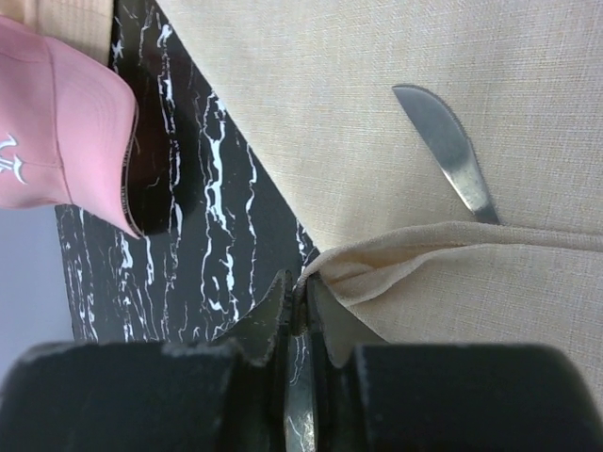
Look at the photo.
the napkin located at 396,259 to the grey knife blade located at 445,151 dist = 4.9 centimeters
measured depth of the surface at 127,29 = 30.0 centimeters
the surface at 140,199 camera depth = 34.4 centimeters
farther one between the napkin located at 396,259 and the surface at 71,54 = the surface at 71,54
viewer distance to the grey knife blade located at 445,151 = 14.9 centimeters
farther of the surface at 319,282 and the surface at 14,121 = the surface at 14,121
